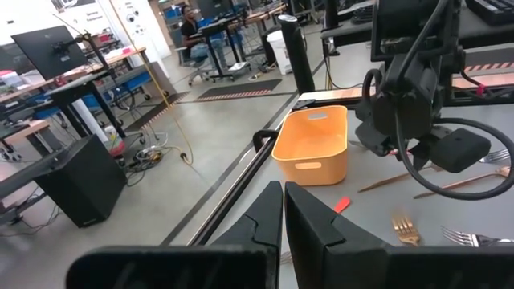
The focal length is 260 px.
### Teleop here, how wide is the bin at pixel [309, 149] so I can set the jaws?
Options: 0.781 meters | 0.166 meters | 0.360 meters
0.166 meters

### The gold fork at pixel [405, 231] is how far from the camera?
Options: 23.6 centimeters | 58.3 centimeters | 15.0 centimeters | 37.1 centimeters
37.1 centimeters

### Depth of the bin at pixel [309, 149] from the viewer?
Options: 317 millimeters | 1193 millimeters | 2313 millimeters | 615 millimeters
615 millimeters

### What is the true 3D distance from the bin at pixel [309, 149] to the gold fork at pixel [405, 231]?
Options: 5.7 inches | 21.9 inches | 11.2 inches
11.2 inches

